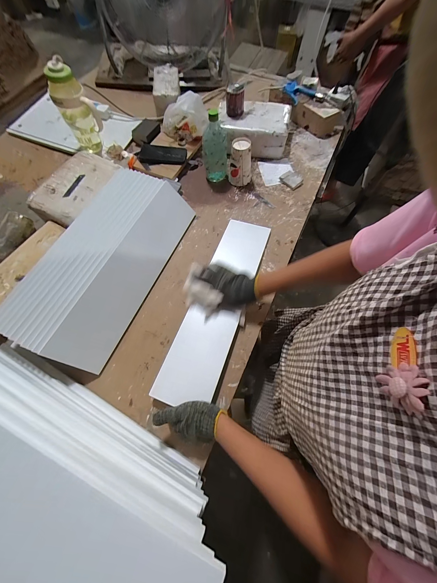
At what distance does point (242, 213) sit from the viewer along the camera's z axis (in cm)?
72.8

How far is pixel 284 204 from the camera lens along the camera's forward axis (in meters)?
0.732

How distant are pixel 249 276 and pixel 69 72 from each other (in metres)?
0.840

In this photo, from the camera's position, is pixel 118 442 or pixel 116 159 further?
pixel 116 159

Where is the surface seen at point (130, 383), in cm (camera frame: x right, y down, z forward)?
(-21.2, 22.2, 51.9)

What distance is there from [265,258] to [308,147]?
546mm

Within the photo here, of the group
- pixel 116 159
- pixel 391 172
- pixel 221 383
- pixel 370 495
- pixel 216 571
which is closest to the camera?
pixel 370 495

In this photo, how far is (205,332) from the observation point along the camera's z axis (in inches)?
20.99

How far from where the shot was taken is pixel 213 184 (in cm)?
78.9

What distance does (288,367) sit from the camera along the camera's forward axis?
0.344 m

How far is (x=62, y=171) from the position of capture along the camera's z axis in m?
0.682

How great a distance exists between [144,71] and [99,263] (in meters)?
1.119

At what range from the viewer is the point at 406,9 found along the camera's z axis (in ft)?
3.256

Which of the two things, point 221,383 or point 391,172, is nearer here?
point 221,383

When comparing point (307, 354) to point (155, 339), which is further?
point (155, 339)

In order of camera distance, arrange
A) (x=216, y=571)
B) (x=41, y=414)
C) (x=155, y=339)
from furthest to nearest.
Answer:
(x=155, y=339)
(x=41, y=414)
(x=216, y=571)

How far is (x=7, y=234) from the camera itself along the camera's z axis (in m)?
0.638

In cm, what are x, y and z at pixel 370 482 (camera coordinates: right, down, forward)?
(11.9, 15.0, 16.9)

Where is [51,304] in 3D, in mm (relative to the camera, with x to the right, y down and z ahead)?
(-397, 31, 512)

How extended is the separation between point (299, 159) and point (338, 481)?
925 mm

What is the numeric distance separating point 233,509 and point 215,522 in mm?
99

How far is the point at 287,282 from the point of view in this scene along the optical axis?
1.581ft

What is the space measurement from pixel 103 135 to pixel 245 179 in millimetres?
705
